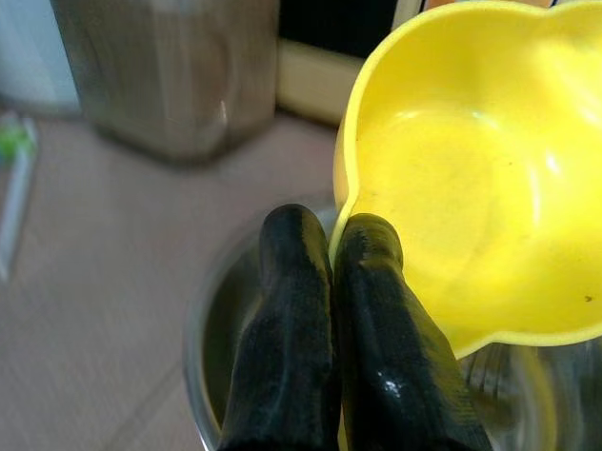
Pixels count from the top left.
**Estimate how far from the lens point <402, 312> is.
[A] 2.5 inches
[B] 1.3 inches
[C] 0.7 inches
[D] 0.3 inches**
[A] 2.5 inches

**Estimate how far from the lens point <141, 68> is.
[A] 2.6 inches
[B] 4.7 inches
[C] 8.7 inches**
[C] 8.7 inches

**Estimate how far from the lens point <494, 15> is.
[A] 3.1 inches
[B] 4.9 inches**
[B] 4.9 inches

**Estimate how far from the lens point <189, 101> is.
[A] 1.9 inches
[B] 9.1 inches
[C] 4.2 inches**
[B] 9.1 inches

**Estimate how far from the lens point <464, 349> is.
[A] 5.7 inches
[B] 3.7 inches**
[B] 3.7 inches

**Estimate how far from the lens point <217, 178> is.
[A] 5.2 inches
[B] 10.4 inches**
[B] 10.4 inches

